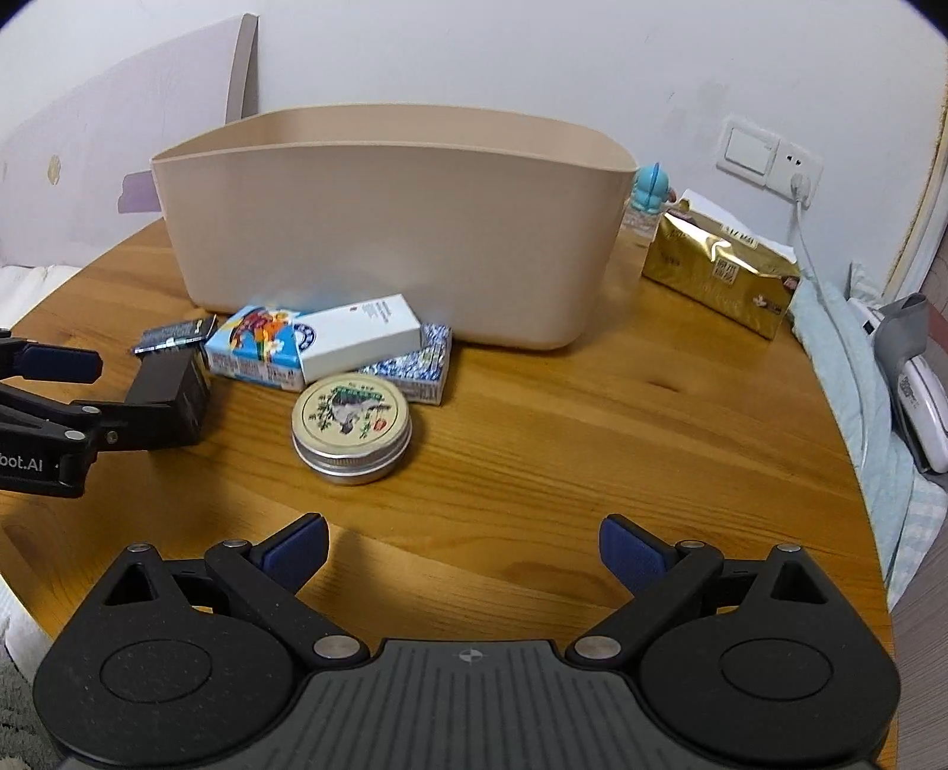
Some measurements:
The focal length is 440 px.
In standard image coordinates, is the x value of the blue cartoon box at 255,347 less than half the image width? yes
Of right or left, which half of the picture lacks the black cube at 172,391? right
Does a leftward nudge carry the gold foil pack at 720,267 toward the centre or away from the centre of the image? toward the centre
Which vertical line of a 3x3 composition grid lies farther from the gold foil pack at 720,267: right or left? left
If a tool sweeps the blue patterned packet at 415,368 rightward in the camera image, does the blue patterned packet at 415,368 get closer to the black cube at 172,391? no
